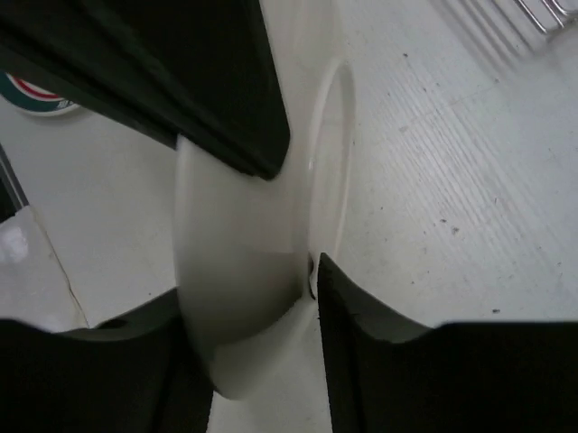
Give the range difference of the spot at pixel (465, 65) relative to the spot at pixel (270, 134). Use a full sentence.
Subtracting the depth of the spot at pixel (270, 134) from that of the spot at pixel (465, 65) gives 19.5 cm.
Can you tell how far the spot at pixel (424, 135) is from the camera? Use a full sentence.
The picture puts the spot at pixel (424, 135) at a depth of 28.0 cm.
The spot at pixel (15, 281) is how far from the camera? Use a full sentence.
From the viewpoint of this photo, the spot at pixel (15, 281) is 36.7 cm away.
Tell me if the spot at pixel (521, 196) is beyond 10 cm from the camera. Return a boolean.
true
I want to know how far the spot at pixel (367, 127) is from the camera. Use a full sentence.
The spot at pixel (367, 127) is at a depth of 29.0 cm.
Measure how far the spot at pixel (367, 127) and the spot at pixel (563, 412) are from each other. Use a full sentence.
The vector from the spot at pixel (367, 127) to the spot at pixel (563, 412) has a length of 27.9 cm.
